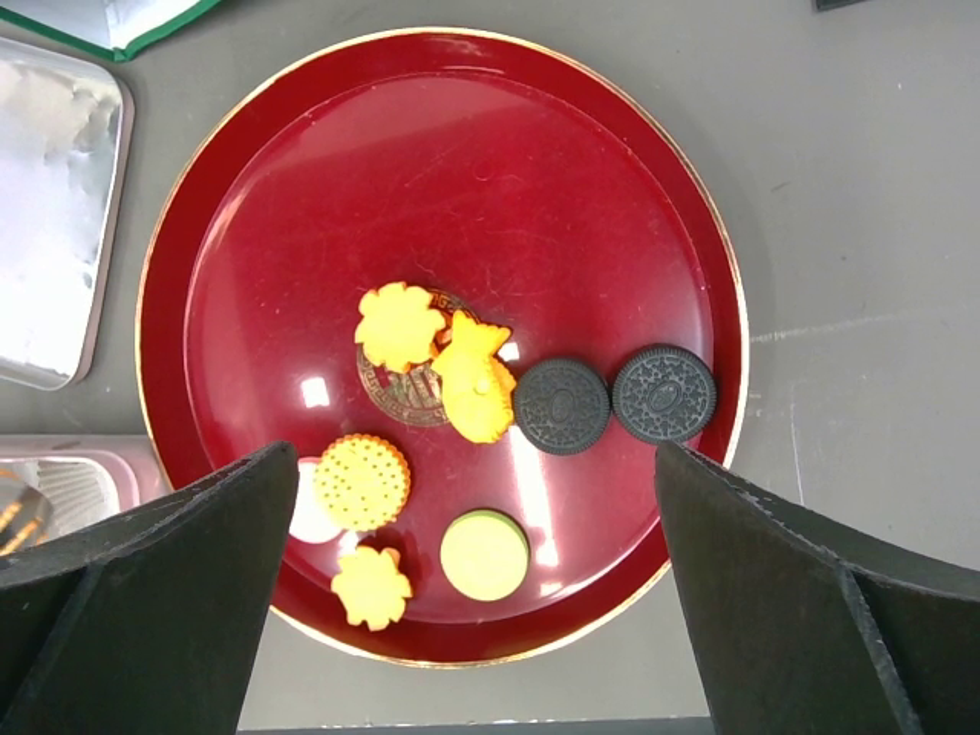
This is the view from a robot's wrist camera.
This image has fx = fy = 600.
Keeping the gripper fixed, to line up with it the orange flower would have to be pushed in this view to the right.
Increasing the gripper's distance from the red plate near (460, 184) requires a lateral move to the right.
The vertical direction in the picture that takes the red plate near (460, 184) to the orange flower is down.
